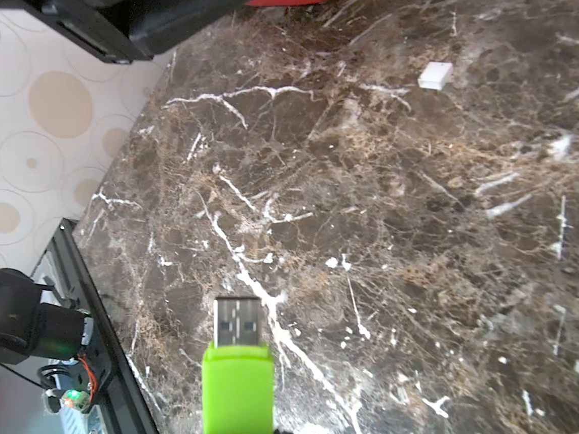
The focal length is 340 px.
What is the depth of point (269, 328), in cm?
28.7
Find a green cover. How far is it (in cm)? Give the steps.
Location: (237, 367)
Edges: (203, 426), (273, 426)
Apparent size = 273 - 203 = 70 px
True size ≈ 1.8 cm
Depth = focal length · true size / apparent size = 340 · 1.8 / 70 = 8.7 cm
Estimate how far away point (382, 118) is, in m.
0.282
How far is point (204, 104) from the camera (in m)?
0.476
